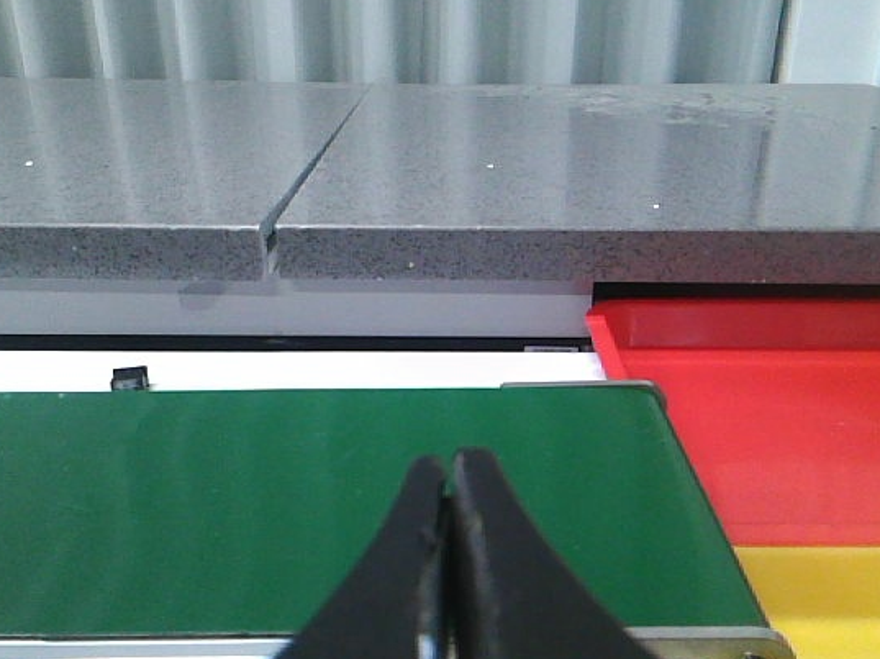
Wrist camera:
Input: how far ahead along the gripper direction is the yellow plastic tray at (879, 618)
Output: Looks like 17.3 centimeters.
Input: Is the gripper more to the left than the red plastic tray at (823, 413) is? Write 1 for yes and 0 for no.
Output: 1
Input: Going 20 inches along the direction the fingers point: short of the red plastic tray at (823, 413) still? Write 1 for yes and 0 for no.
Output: 0
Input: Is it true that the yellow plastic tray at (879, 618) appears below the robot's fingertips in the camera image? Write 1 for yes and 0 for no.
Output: 1.
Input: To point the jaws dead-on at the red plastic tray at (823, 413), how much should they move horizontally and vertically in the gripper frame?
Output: In the gripper's own frame, pointing the fingers straight at the red plastic tray at (823, 413) calls for a shift of 22.3 centimeters to the right and 16.8 centimeters down.
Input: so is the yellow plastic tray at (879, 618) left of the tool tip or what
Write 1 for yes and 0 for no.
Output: 0
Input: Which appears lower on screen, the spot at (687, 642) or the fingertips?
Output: In the image, the spot at (687, 642) appears lower than the fingertips.
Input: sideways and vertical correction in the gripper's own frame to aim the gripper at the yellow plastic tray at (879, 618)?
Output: Shift 17.6 centimeters to the right and 17.3 centimeters down.
